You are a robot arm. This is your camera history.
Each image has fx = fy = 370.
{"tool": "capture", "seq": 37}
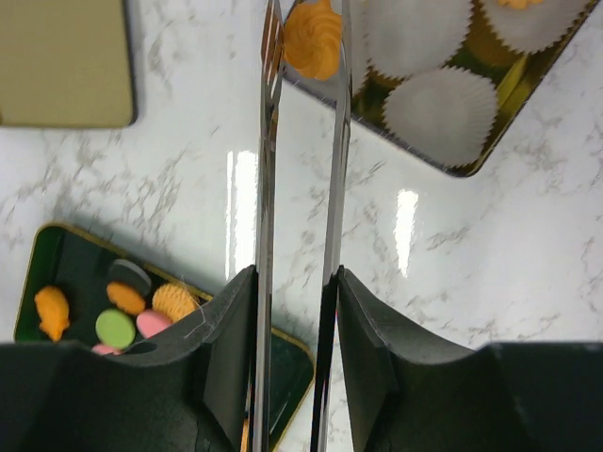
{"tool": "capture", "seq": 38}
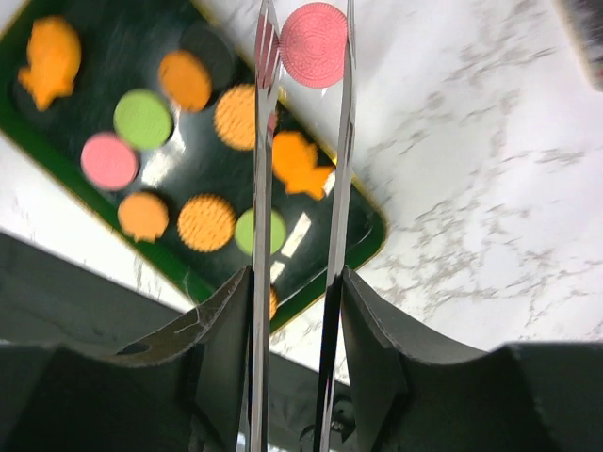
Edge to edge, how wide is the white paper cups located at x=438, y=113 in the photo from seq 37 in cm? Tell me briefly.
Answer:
Best guess: 7.5 cm.
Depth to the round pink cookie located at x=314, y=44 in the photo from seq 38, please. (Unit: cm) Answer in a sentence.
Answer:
It's roughly 19.7 cm from the lens.
